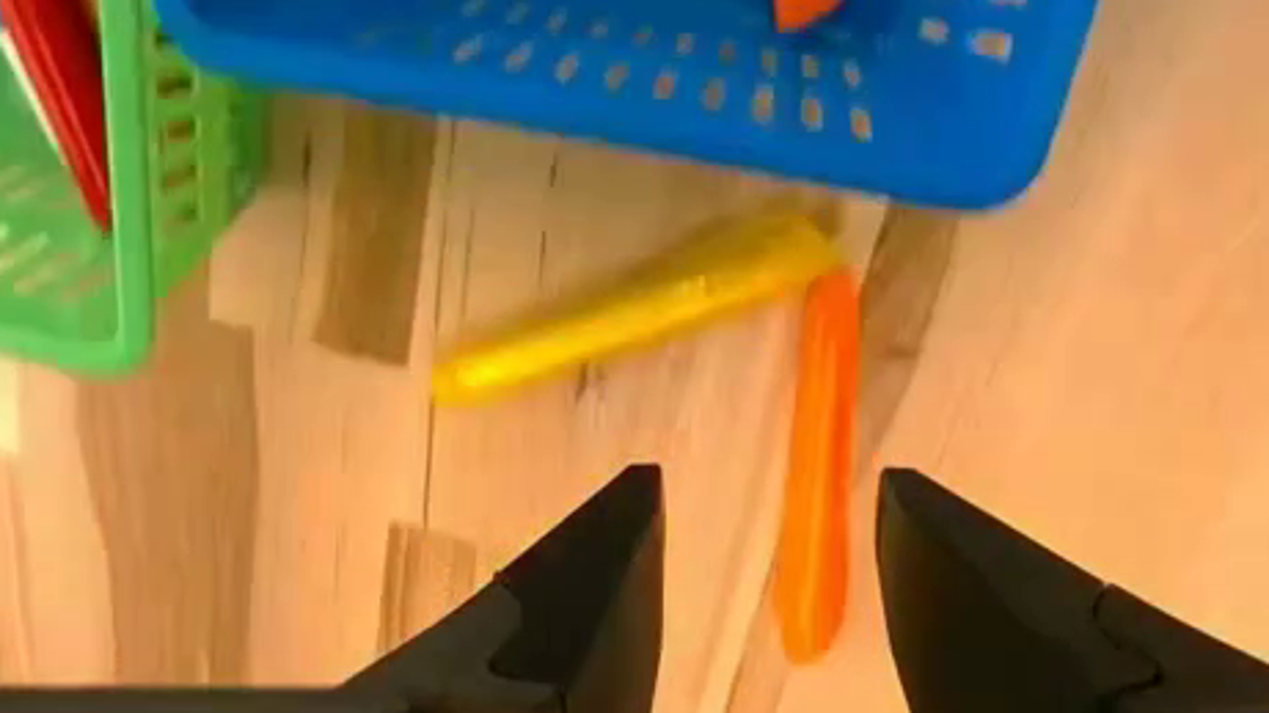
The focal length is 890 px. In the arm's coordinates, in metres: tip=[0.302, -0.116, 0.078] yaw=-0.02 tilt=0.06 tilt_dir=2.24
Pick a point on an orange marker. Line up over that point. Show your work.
Orange marker: at (818, 452)
Where the gripper would land: (769, 342)
Gap right in the image: about 0.010 m
Gap up in the image: about -0.023 m
Image right, in the arm's axes = (cos(yaw), sin(yaw)) = (cos(-0.02), sin(-0.02)) = (1.000, -0.020)
Image up, in the arm's axes = (-sin(yaw), cos(yaw)) = (0.020, 1.000)
Move = gap right * image right + gap up * image up = 0.010 * (1.000, -0.020) + (-0.023) * (0.020, 1.000) = (0.010, -0.023) m
Target = tip + move = (0.302, -0.116) + (0.010, -0.023) = (0.312, -0.139) m
Length of the move = sqrt(0.010^2 + (-0.023)^2) = 0.025 m
Lined up before moving (within 0.02 m)? 0.025 >= 0.02, so no
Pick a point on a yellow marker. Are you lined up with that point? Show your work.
Yellow marker: at (637, 317)
Where the gripper would land: (769, 342)
Gap right in the image: about -0.027 m
Gap up in the image: about 0.006 m
Image right, in the arm's axes = (cos(yaw), sin(yaw)) = (cos(-0.02), sin(-0.02)) = (1.000, -0.020)
Image up, in the arm's axes = (-sin(yaw), cos(yaw)) = (0.020, 1.000)
Move = gap right * image right + gap up * image up = -0.027 * (1.000, -0.020) + 0.006 * (0.020, 1.000) = (-0.027, 0.007) m
Target = tip + move = (0.302, -0.116) + (-0.027, 0.007) = (0.275, -0.109) m
Length of the move = sqrt((-0.027)^2 + 0.007^2) = 0.028 m
Lined up (within 0.02 m)? 0.028 >= 0.02, so no
